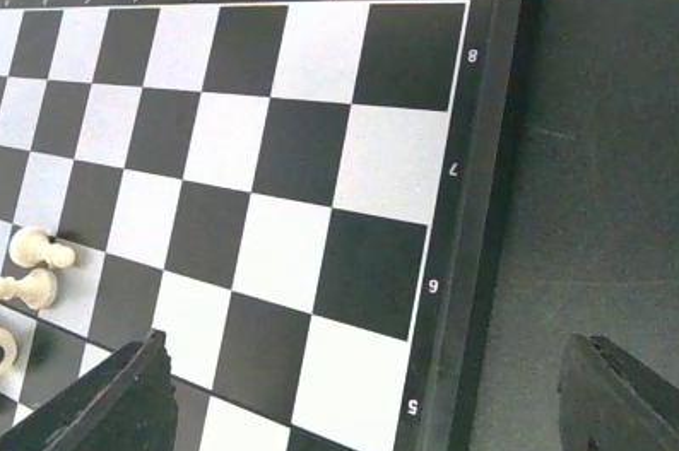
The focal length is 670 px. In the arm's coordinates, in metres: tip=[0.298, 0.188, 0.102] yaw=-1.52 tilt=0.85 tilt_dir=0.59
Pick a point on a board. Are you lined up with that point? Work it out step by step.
Board: pixel (264, 152)
Spot straight below the gripper: (546, 345)
Gap right in the image ≈ -0.082 m
Gap up in the image ≈ 0.058 m
Image right, in the arm's axes = (cos(yaw), sin(yaw)) = (cos(-1.52), sin(-1.52)) = (0.051, -0.999)
Image up, in the arm's axes = (-sin(yaw), cos(yaw)) = (0.999, 0.051)
Move = gap right × image right + gap up × image up = -0.082 × (0.051, -0.999) + 0.058 × (0.999, 0.051) = (0.054, 0.085) m
Goal = tip + move = (0.298, 0.188) + (0.054, 0.085) = (0.352, 0.273) m
Length of the move = √(0.054² + 0.085²) = 0.101 m
Lined up (within 0.02 m)? 0.101 ≥ 0.02, so no
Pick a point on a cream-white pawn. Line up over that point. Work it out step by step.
Cream-white pawn: pixel (29, 250)
Spot straight below the gripper: (546, 345)
Gap right in the image ≈ -0.185 m
Gap up in the image ≈ 0.030 m
Image right, in the arm's axes = (cos(yaw), sin(yaw)) = (cos(-1.52), sin(-1.52)) = (0.051, -0.999)
Image up, in the arm's axes = (-sin(yaw), cos(yaw)) = (0.999, 0.051)
Move = gap right × image right + gap up × image up = -0.185 × (0.051, -0.999) + 0.030 × (0.999, 0.051) = (0.021, 0.186) m
Goal = tip + move = (0.298, 0.188) + (0.021, 0.186) = (0.319, 0.374) m
Length of the move = √(0.021² + 0.186²) = 0.187 m
Lined up to begin with (within 0.02 m)? 0.187 ≥ 0.02, so no
